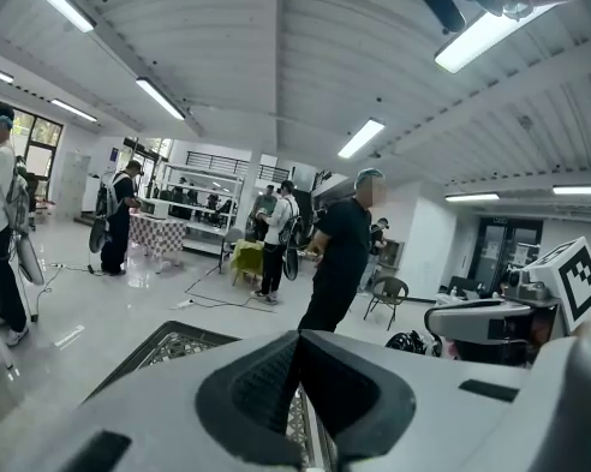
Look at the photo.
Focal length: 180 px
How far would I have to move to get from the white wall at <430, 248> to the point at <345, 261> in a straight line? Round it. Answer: around 3.7m
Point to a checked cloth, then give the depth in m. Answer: <157, 229>, 2.1m
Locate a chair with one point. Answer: <389, 292>
